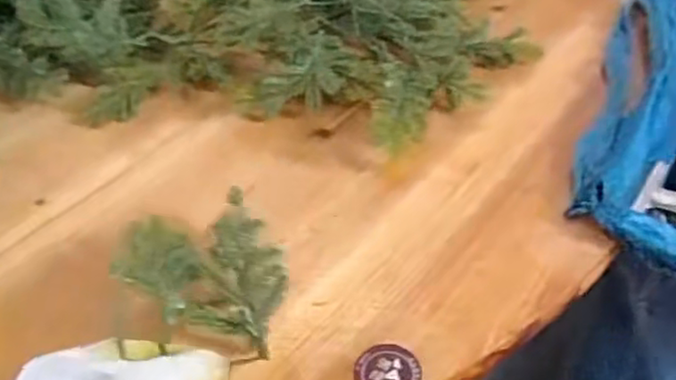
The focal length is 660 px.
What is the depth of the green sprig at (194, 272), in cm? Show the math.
Opposite edges: (110, 273), (287, 273)
Actual size ≈ 9.7 cm
Apparent size = 287 - 110 = 177 px
Depth = focal length * actual size / apparent size = 660 * 9.7 / 177 = 36.2 cm
